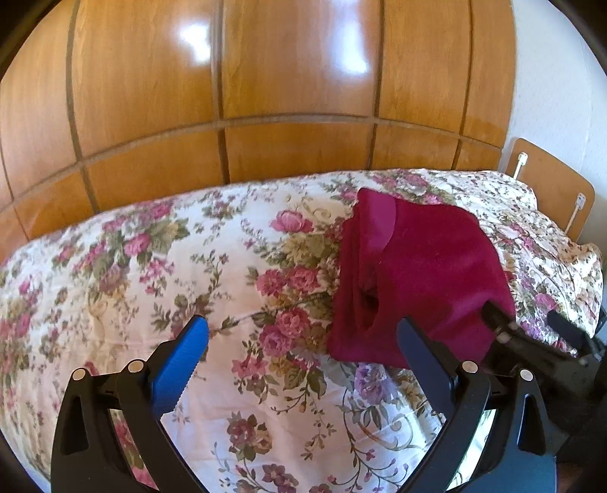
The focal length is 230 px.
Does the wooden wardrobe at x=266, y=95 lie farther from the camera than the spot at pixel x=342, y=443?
yes
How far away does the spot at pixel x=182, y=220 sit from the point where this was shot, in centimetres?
36.8
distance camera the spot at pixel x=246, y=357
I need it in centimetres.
19.6
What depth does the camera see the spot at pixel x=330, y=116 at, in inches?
19.9
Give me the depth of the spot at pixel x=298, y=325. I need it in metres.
0.225
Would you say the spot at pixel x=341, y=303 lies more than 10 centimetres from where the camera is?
yes
